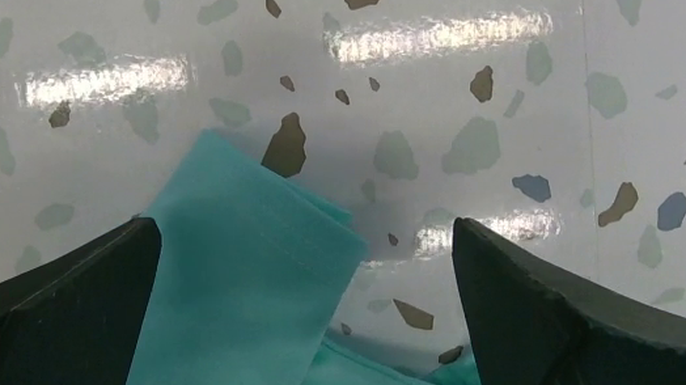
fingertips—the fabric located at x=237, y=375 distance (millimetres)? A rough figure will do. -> 55 mm
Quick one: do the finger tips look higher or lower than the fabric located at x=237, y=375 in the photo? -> higher
